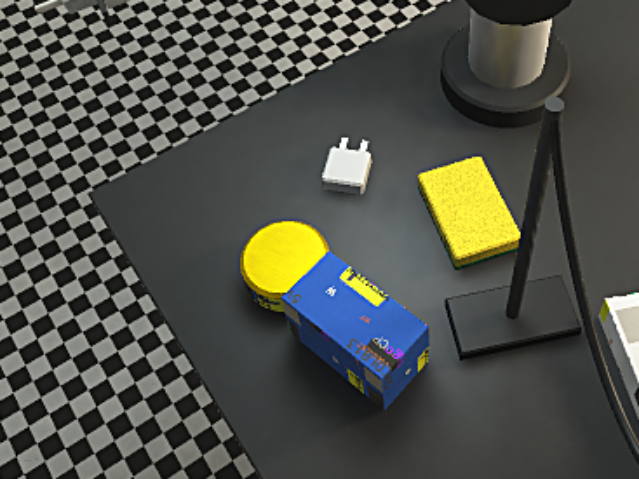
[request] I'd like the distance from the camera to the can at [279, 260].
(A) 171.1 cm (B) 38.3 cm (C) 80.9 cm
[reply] C
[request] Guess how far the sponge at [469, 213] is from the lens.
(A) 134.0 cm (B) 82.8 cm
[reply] B
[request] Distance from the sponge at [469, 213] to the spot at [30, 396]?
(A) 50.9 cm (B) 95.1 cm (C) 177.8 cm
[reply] B
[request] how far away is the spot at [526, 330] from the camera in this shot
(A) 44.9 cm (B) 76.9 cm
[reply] B
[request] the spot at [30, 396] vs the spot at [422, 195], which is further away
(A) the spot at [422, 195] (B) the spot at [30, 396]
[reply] B
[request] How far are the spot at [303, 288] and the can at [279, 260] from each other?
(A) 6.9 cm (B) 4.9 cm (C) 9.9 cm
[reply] A
